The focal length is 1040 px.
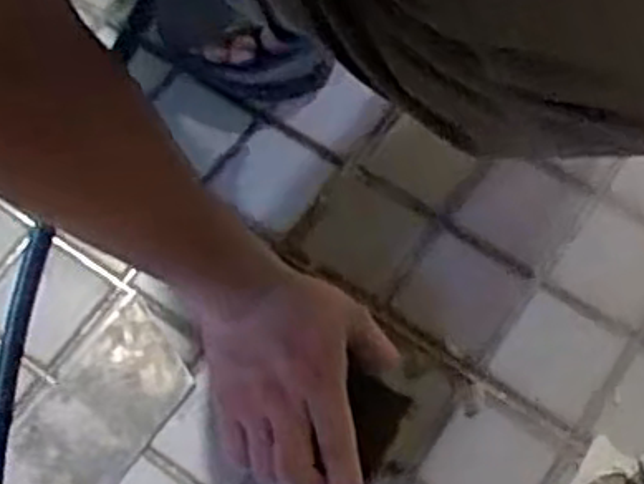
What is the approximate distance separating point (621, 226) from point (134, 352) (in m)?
0.325

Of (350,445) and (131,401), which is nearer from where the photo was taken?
(350,445)

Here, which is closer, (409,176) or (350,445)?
(350,445)

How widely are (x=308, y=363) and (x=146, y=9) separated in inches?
11.76

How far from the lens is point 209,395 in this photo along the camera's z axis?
25.71 inches

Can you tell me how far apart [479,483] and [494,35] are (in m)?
0.343

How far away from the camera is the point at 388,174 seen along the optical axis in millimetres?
692

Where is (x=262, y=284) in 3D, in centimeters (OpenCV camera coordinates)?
(-3.4, 2.5, 61.2)

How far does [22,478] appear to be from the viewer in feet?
2.124

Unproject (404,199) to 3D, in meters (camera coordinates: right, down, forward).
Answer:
(0.055, -0.028, 0.696)

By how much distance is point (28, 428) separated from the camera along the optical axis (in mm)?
661

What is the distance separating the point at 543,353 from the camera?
0.639 metres

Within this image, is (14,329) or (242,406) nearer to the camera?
(242,406)

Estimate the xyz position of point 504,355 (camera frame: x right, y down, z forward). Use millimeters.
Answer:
(113, 71, 641)

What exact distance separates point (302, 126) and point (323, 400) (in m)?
0.206

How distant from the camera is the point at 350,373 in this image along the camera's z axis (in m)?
0.617

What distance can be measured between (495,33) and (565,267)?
342 millimetres

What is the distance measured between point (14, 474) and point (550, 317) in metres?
0.343

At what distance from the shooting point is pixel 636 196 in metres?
0.678

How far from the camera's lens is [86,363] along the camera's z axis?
0.676 m

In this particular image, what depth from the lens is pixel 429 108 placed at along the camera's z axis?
39.0 cm
